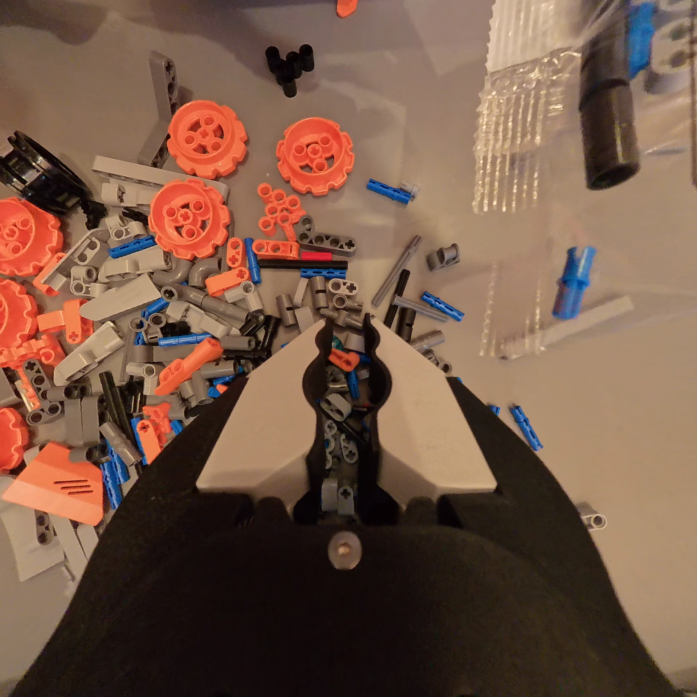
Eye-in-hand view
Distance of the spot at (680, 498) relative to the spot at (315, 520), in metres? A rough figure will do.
0.19 metres

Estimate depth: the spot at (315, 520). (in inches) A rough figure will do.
6 inches

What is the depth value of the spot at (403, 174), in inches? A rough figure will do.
6 inches

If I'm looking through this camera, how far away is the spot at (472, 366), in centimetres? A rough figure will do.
15 centimetres

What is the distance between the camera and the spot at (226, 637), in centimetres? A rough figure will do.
4 centimetres

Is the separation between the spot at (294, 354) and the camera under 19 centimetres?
yes

